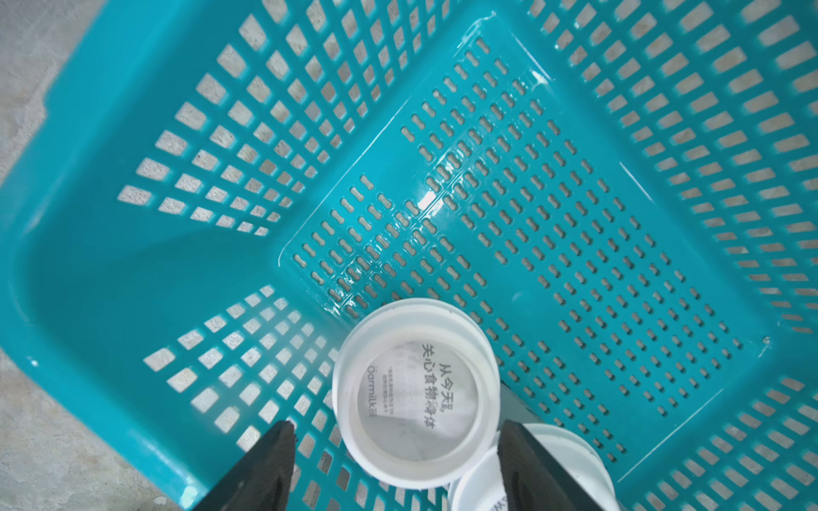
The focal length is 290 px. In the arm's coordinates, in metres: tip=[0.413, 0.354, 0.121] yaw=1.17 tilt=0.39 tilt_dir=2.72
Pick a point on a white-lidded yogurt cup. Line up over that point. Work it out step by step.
White-lidded yogurt cup: pixel (416, 394)
Going straight down, the gripper lands at: (398, 397)
Gap right in the picture: about 0.007 m
Gap up in the picture: about 0.001 m
Picture right, in the arm's axes = (cos(yaw), sin(yaw)) = (cos(1.17), sin(1.17)) = (0.390, 0.921)
Picture up, in the arm's axes = (-sin(yaw), cos(yaw)) = (-0.921, 0.390)
Move = gap right * picture right + gap up * picture up = 0.007 * (0.390, 0.921) + 0.001 * (-0.921, 0.390) = (0.002, 0.007) m
Goal = tip + move = (0.413, 0.354) + (0.002, 0.007) = (0.415, 0.361) m
Distance to move = sqrt(0.002^2 + 0.007^2) = 0.007 m
Already lined up (within 0.02 m)? 0.007 < 0.02, so yes
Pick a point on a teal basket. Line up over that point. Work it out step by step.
Teal basket: pixel (110, 264)
Going straight down, the gripper lands at: (398, 397)
Gap right in the picture: about -0.102 m
Gap up in the picture: about 0.051 m
Picture right, in the arm's axes = (cos(yaw), sin(yaw)) = (cos(1.17), sin(1.17)) = (0.390, 0.921)
Picture up, in the arm's axes = (-sin(yaw), cos(yaw)) = (-0.921, 0.390)
Move = gap right * picture right + gap up * picture up = -0.102 * (0.390, 0.921) + 0.051 * (-0.921, 0.390) = (-0.087, -0.074) m
Goal = tip + move = (0.413, 0.354) + (-0.087, -0.074) = (0.326, 0.280) m
Distance to move = sqrt((-0.087)^2 + (-0.074)^2) = 0.114 m
Already lined up (within 0.02 m)? 0.114 >= 0.02, so no
